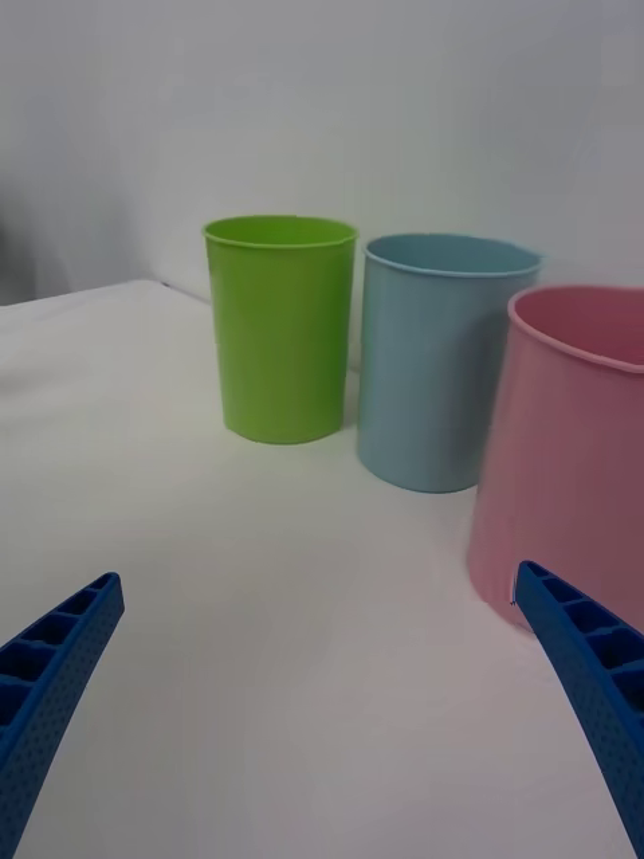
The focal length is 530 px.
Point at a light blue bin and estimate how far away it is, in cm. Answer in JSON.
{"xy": [435, 332], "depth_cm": 44.2}
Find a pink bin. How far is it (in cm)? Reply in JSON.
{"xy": [564, 463], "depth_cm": 31.5}
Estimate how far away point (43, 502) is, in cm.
50.5
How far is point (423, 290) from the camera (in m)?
0.427
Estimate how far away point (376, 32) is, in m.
0.580
